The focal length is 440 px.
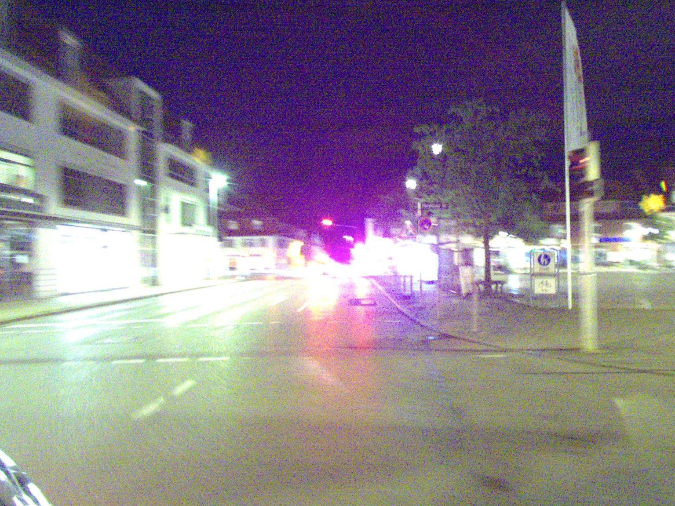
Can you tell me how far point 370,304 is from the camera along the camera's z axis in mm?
14889

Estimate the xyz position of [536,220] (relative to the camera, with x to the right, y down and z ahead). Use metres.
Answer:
(17.29, -2.71, 37.31)

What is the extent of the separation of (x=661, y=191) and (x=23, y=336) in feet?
201

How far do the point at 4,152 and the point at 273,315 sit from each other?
18.7m

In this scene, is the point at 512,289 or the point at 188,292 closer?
the point at 512,289

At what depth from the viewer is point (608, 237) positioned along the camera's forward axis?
4998 centimetres

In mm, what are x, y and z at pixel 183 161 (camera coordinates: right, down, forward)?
(-12741, -7380, 36934)

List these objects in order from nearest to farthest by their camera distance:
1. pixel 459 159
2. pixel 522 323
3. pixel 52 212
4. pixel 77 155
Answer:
pixel 522 323
pixel 459 159
pixel 52 212
pixel 77 155

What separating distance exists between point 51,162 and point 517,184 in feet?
69.8

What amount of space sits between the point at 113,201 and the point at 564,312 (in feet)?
84.6

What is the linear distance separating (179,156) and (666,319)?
34895 millimetres

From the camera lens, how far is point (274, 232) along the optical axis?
233 feet

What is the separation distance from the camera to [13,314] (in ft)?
48.9

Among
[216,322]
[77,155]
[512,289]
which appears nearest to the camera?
[216,322]

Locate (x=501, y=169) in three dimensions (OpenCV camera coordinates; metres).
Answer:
(5.78, -2.86, 15.23)

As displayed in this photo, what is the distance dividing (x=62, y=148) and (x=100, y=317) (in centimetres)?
1244

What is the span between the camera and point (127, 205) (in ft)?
93.2

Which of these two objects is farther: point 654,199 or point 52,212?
point 654,199

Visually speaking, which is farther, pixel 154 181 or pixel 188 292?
pixel 154 181

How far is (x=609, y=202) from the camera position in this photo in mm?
52735

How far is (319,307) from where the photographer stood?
14114 mm

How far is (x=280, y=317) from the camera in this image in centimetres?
1188

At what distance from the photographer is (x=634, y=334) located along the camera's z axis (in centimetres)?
731
